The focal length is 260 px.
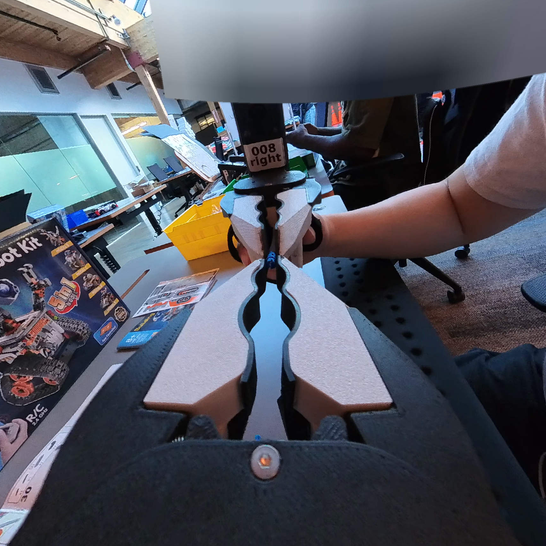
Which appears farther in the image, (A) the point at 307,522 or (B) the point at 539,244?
(B) the point at 539,244

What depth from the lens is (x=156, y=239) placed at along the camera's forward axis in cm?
107.9

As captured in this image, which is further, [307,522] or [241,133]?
[241,133]

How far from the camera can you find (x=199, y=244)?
67.1 centimetres

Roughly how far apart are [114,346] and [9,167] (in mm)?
5417

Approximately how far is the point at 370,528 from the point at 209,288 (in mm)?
504

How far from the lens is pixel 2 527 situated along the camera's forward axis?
0.23 meters

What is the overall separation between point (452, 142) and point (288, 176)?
0.92 metres

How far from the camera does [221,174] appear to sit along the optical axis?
1406mm

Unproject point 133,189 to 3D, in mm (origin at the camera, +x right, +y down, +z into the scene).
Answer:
(-1676, -1004, 3108)

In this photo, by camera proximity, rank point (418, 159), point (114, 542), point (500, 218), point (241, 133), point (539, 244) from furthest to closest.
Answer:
point (539, 244) → point (418, 159) → point (500, 218) → point (241, 133) → point (114, 542)

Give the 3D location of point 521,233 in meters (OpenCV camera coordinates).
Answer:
(1.371, -0.218, 1.427)

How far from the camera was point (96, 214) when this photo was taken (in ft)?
8.19

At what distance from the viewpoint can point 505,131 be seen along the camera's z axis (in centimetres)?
26.7

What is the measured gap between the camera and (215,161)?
153.9 centimetres

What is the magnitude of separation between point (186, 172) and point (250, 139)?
454.1cm

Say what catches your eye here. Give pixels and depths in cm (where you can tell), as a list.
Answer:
- yellow bin [199,232]: 64.7 cm
- robot kit box [34,308]: 37.6 cm
- small blue pin [271,261]

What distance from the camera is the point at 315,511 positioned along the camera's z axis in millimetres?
42
